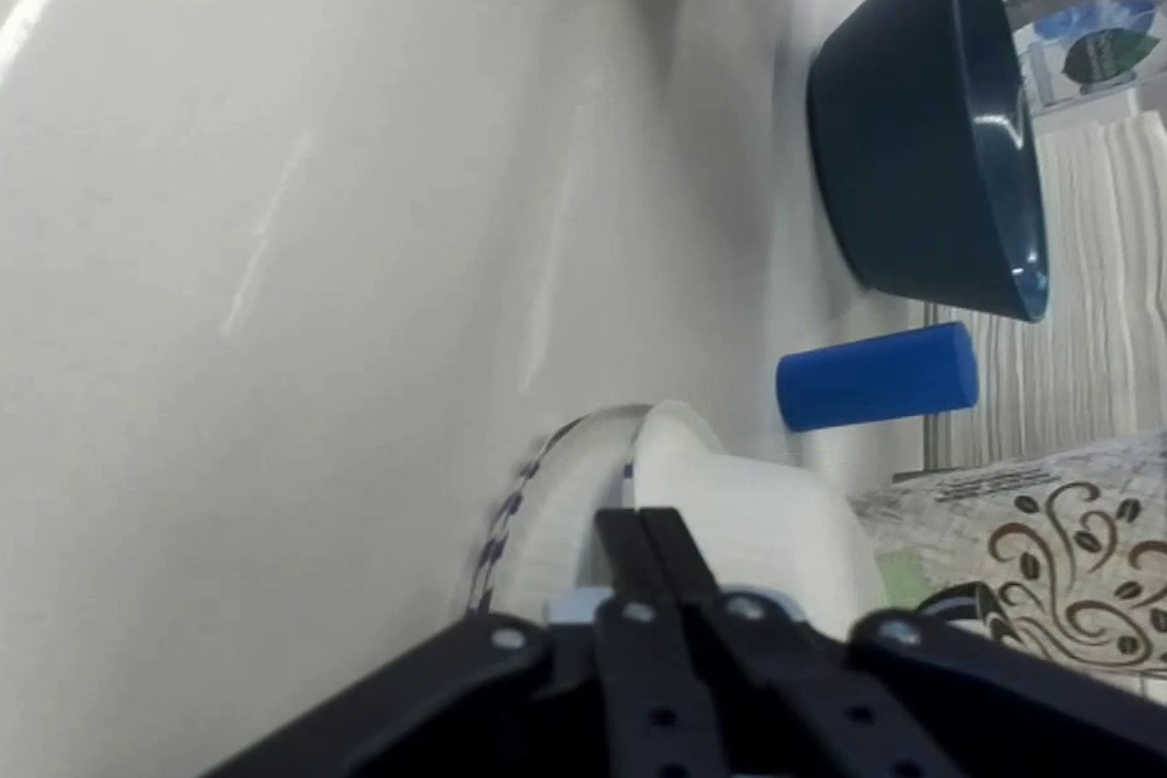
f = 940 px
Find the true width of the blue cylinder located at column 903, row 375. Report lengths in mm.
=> 28
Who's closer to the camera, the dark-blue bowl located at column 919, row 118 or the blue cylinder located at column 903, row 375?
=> blue cylinder
